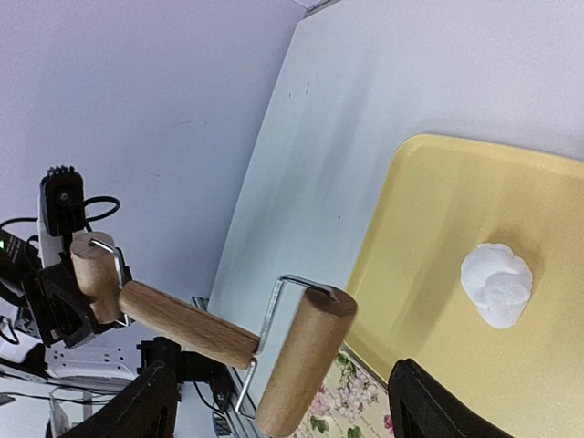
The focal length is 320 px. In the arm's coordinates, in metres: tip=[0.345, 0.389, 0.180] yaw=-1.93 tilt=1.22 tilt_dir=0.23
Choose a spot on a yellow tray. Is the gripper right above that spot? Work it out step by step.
Yellow tray: at (457, 193)
Spot straight below the gripper: (493, 344)
Error right in the picture ≈ -0.007 m
Error up in the picture ≈ 0.127 m
Picture right, in the arm's axes = (cos(yaw), sin(yaw)) = (cos(-1.93), sin(-1.93)) = (-0.352, -0.936)
Picture up, in the arm's axes = (-sin(yaw), cos(yaw)) = (0.936, -0.352)
Move = error right × picture right + error up × picture up = -0.007 × (-0.352, -0.936) + 0.127 × (0.936, -0.352) = (0.121, -0.038) m
Target = tip + move = (0.345, 0.389) + (0.121, -0.038) = (0.466, 0.351) m
Length of the move = √(0.121² + (-0.038)²) = 0.127 m
Lined up (within 0.02 m)? 0.127 ≥ 0.02, so no
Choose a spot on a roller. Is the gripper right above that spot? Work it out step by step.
Roller: at (323, 319)
Spot straight below the gripper: (493, 344)
Error right in the picture ≈ -0.026 m
Error up in the picture ≈ 0.023 m
Picture right, in the arm's axes = (cos(yaw), sin(yaw)) = (cos(-1.93), sin(-1.93)) = (-0.352, -0.936)
Picture up, in the arm's axes = (-sin(yaw), cos(yaw)) = (0.936, -0.352)
Move = error right × picture right + error up × picture up = -0.026 × (-0.352, -0.936) + 0.023 × (0.936, -0.352) = (0.031, 0.016) m
Target = tip + move = (0.345, 0.389) + (0.031, 0.016) = (0.376, 0.405) m
Length of the move = √(0.031² + 0.016²) = 0.035 m
Lined up (within 0.02 m)? 0.035 ≥ 0.02, so no
